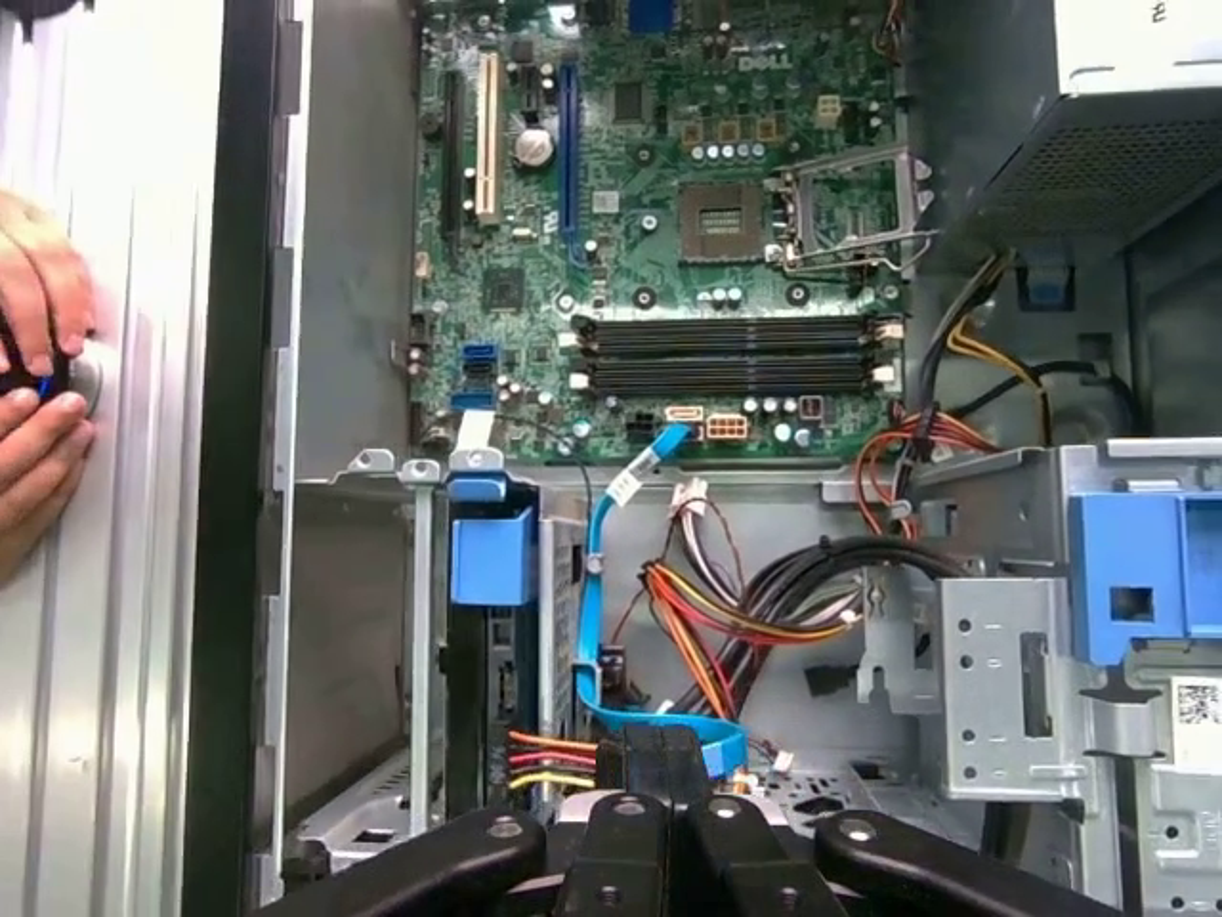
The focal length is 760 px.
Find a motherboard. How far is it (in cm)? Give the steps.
Position in the image: (663, 224)
Endpoints: (417, 229), (912, 232)
Apparent span = √((912 − 417)² + (232 − 229)²) = 495 px
Real span ≈ 24.5 cm
Distance from the camera = focal length × real span ÷ apparent span = 760 × 24.5 ÷ 495 = 37.6 cm
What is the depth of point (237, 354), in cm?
22.9
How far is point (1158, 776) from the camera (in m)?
0.202
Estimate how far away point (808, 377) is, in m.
0.360
